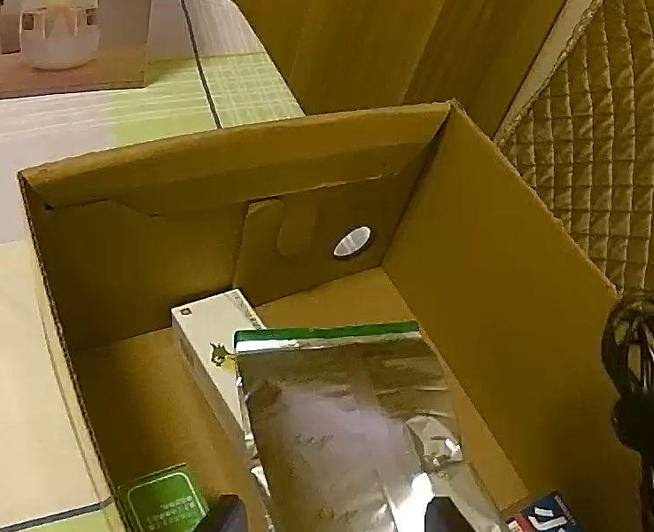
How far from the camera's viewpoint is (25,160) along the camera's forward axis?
1.344 ft

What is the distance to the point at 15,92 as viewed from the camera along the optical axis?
443 mm

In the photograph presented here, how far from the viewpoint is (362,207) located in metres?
0.355

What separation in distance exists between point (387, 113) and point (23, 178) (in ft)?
0.544

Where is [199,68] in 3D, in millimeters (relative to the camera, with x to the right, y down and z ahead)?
(-103, -162, 518)

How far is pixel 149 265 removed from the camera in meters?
0.305

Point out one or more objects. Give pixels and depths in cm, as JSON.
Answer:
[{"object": "silver foil pouch", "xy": [352, 460], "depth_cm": 23.1}]

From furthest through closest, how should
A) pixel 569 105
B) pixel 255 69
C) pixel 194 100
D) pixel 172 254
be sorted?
pixel 569 105 → pixel 255 69 → pixel 194 100 → pixel 172 254

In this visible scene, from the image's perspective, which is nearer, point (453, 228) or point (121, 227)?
point (121, 227)

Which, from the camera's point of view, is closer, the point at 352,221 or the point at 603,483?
the point at 603,483

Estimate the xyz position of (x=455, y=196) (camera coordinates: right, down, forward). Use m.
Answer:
(0.067, -0.037, 0.343)

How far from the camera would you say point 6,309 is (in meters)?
0.337

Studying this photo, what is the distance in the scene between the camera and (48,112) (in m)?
0.445

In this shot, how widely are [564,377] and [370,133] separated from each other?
0.485 feet

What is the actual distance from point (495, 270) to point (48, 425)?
9.38 inches

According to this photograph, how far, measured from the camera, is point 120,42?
0.446 metres

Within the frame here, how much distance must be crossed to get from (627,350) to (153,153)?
190 millimetres

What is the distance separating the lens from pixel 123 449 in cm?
30.1
